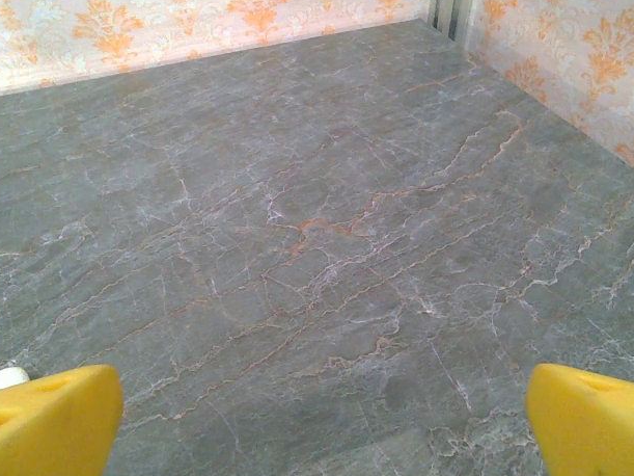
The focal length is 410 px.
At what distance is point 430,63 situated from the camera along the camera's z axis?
36.1 cm

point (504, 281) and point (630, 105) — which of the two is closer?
point (504, 281)

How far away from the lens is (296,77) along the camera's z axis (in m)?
0.36

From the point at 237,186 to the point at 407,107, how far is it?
14.9cm

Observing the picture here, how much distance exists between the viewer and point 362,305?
194 millimetres

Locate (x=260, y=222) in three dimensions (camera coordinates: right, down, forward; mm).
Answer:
(-32, -9, 237)

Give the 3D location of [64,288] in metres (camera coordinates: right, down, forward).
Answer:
(-0.132, 0.026, 0.212)

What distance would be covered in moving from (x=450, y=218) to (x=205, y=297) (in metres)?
0.14

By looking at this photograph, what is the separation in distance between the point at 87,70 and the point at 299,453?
40.2 cm

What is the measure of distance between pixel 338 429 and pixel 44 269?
0.18 meters

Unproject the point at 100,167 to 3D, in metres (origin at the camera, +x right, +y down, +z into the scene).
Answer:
(-0.152, -0.049, 0.283)

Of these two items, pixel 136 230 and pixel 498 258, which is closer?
pixel 498 258

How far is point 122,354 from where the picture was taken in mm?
184

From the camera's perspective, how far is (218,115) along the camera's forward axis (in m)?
0.32

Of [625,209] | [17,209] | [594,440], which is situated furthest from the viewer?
[17,209]

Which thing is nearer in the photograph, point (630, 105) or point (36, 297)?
point (36, 297)

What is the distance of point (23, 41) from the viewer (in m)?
0.36

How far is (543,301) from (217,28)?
380mm

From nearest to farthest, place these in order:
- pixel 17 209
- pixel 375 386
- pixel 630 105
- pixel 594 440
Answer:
pixel 594 440
pixel 375 386
pixel 17 209
pixel 630 105

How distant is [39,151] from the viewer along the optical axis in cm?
30.3

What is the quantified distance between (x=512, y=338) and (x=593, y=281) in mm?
56

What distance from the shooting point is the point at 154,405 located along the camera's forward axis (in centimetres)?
16.8

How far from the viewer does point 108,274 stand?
0.22 metres
